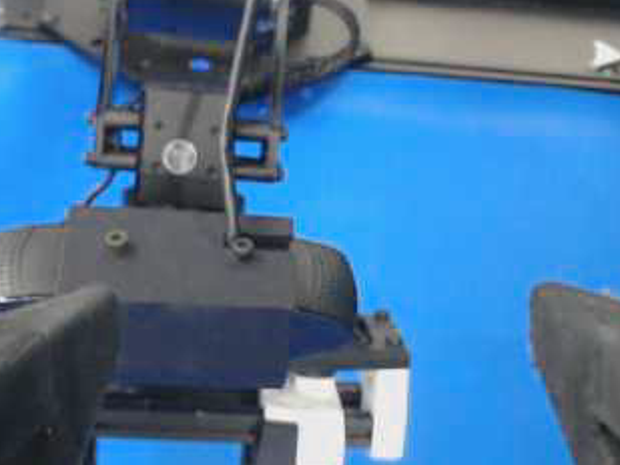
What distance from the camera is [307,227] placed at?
669 millimetres

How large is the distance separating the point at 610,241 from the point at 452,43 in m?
0.221

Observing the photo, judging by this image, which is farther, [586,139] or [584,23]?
[584,23]

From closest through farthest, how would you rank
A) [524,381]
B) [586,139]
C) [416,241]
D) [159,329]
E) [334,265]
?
[159,329]
[334,265]
[524,381]
[416,241]
[586,139]

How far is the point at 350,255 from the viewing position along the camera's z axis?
25.72 inches

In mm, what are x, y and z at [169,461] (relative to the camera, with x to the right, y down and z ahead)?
(-56, 92, 522)

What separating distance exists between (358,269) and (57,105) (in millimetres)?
210

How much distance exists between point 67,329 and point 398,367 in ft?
0.719

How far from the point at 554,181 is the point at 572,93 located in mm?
107

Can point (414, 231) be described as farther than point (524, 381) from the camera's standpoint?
Yes

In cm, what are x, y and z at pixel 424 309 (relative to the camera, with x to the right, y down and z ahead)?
(5.5, 3.7, 62.6)

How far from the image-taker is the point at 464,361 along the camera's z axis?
59.7 centimetres

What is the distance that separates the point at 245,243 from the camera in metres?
0.311

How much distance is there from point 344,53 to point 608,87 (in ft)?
0.567

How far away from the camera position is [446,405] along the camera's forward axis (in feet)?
1.875

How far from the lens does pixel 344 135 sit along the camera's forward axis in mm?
744

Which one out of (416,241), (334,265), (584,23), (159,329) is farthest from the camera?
(584,23)

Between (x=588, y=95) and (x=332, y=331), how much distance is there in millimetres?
529

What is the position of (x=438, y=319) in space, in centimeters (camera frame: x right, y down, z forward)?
(6.1, 4.2, 62.0)

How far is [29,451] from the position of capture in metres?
0.134

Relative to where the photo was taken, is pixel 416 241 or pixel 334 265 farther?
pixel 416 241

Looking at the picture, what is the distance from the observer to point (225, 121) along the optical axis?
0.347 meters

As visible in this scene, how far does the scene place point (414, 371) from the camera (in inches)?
23.14
